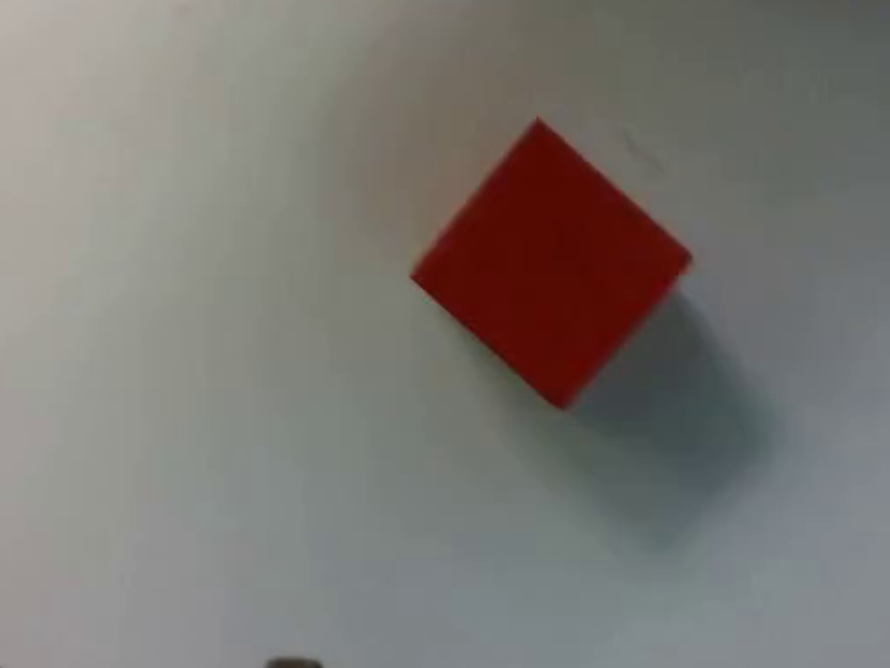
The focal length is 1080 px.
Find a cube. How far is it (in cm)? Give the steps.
Location: (551, 260)
Edges: (472, 196), (630, 336)
Size in pixels = √((630 - 472)² + (336 - 196)²) = 211 px
Real size ≈ 5.1 cm
Distance from the camera = focal length · real size / size in pixels = 1080 · 5.1 / 211 = 26.1 cm
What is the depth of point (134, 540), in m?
0.333
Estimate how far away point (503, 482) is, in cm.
31.8
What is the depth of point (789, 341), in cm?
30.5
